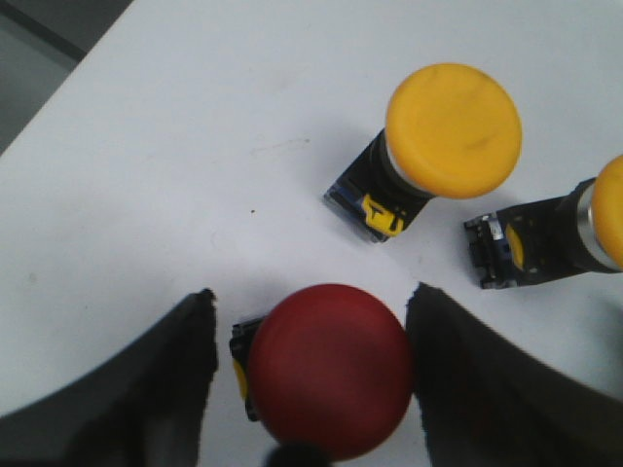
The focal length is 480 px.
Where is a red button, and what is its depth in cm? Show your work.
Location: (329, 370)
Edge pixels: (253, 343), (410, 396)
Size in pixels = √((410 - 253)² + (396 - 343)²) = 166 px
Real size ≈ 3.8 cm
Distance from the camera = focal length · real size / size in pixels = 480 · 3.8 / 166 = 11.0 cm
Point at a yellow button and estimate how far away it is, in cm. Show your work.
Location: (453, 125)
Edge pixels: (385, 130), (521, 130)
Size in pixels = 521 - 385 = 136 px
Real size ≈ 3.8 cm
Distance from the camera = focal length · real size / size in pixels = 480 · 3.8 / 136 = 13.4 cm
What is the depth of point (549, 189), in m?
0.216
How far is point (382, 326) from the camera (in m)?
0.111
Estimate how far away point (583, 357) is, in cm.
20.2
